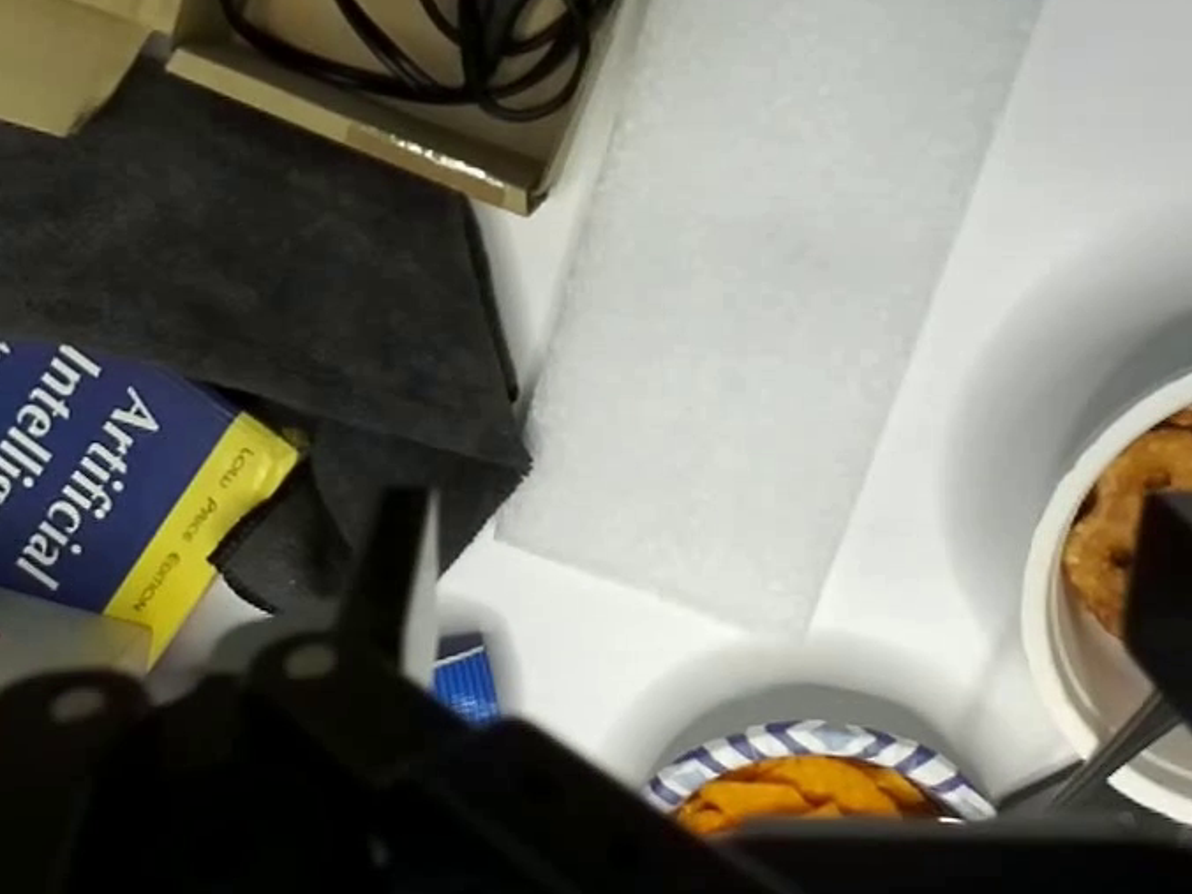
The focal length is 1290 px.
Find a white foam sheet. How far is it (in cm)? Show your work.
Pixel: (831, 27)
Edges: (595, 203), (926, 308)
Apparent span = sqrt((926 - 595)^2 + (308 - 203)^2) = 347 px
Real span ≈ 11.3 cm
Depth = focal length * real span / apparent span = 1290 * 11.3 / 347 = 42.0 cm
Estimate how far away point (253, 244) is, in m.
0.40
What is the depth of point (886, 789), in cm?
45.1
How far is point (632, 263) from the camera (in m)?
0.43
